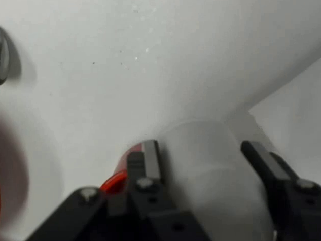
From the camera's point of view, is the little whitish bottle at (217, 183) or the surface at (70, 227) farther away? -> little whitish bottle at (217, 183)
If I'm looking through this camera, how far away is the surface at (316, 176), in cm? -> 29.8
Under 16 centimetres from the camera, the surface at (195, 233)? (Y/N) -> Y
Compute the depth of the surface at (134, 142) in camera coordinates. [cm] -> 33.4
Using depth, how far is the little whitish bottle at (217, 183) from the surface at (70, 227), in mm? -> 54
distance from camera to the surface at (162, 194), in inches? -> 4.8
